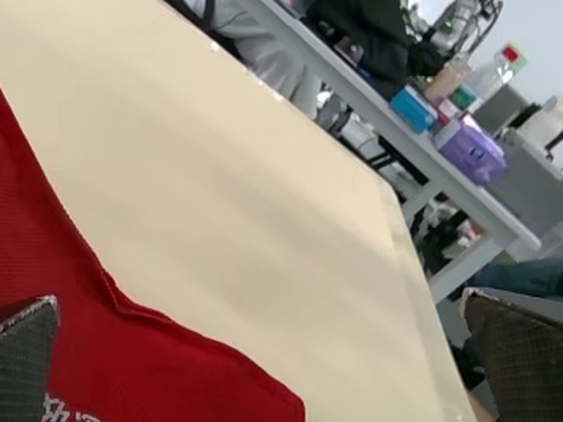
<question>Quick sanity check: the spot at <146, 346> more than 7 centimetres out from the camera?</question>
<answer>yes</answer>
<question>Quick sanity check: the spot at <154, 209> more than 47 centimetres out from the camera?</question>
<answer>no</answer>
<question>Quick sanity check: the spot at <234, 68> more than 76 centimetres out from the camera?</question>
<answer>no</answer>
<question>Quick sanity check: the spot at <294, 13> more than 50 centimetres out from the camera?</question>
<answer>yes</answer>
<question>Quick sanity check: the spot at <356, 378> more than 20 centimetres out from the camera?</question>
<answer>yes</answer>
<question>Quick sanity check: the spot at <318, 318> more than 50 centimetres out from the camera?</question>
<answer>no</answer>
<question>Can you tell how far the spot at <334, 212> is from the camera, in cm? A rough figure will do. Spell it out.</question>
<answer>thirty-nine centimetres</answer>
